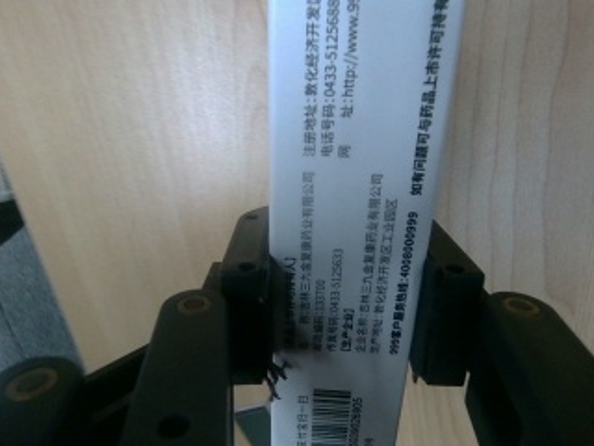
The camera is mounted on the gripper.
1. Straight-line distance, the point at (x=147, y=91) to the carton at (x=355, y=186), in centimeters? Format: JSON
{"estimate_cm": 12.9}
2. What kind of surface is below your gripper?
It is a light surface with a wood-grain look.
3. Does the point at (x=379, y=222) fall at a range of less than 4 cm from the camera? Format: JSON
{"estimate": false}
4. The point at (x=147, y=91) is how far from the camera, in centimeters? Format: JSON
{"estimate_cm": 16.7}
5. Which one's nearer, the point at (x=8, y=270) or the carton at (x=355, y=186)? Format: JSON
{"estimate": "carton at (x=355, y=186)"}
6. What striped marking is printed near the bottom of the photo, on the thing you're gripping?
A black-and-white barcode
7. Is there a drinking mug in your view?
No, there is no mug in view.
